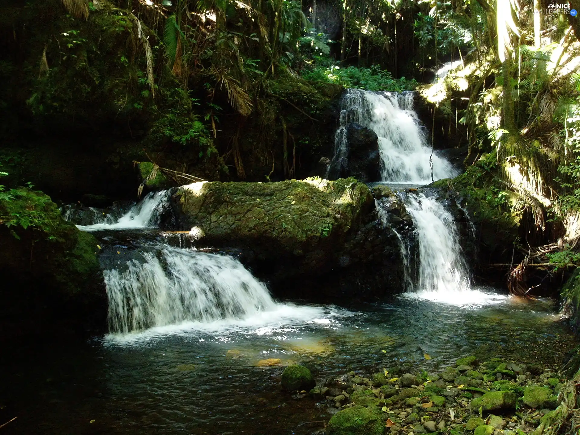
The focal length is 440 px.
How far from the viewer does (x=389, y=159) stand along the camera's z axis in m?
13.0

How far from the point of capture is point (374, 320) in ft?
22.5

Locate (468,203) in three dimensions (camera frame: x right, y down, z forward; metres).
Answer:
(3.82, -0.29, 9.45)

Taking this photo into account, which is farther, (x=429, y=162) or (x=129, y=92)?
(x=429, y=162)

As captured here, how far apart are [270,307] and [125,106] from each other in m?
6.04

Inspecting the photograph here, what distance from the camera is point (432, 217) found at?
30.5 ft

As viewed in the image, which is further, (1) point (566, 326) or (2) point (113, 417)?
(1) point (566, 326)

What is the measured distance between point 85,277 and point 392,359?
4288mm

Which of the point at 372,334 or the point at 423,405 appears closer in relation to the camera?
the point at 423,405

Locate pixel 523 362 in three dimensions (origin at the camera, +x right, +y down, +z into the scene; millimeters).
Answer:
(2702, 1680, 5090)

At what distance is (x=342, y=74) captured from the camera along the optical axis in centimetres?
1761

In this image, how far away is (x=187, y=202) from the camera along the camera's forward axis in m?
8.36

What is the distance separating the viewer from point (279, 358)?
17.1 ft

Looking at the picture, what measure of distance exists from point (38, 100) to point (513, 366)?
1012 cm

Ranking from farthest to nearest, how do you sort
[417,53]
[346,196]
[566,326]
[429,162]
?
[417,53] > [429,162] > [346,196] > [566,326]

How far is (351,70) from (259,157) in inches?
319

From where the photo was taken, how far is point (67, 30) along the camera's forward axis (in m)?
9.80

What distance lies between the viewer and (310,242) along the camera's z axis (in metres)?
7.78

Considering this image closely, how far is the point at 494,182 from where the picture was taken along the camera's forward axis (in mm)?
9398

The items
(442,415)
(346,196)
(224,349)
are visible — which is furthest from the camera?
(346,196)

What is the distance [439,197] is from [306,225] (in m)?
3.62

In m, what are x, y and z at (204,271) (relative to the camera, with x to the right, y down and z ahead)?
(-1.38, 0.87, 7.12)

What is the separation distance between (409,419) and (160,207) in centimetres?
669
